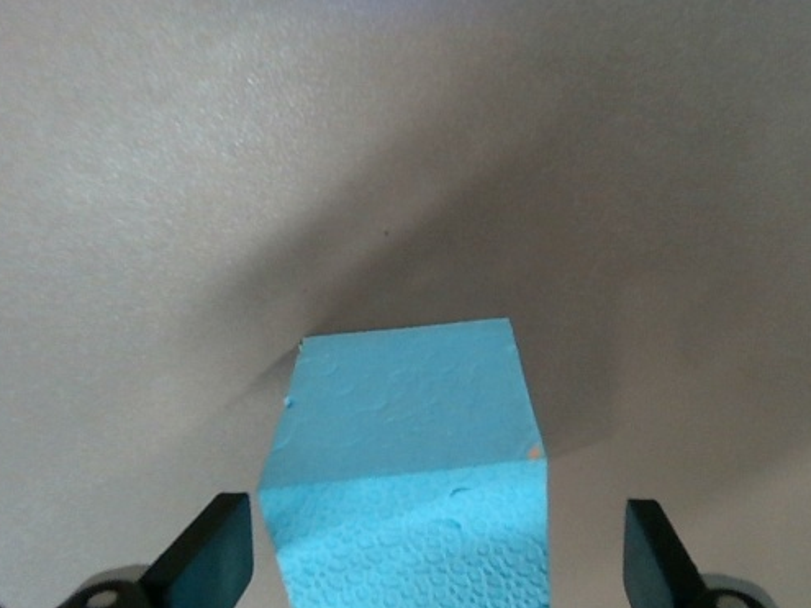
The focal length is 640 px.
Question: Locate a loose light blue cube and estimate the distance from the camera (m). If it isn't there, say skip.
Answer: [410, 507], 0.130 metres

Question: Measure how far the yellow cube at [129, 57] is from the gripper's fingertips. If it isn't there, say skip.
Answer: skip

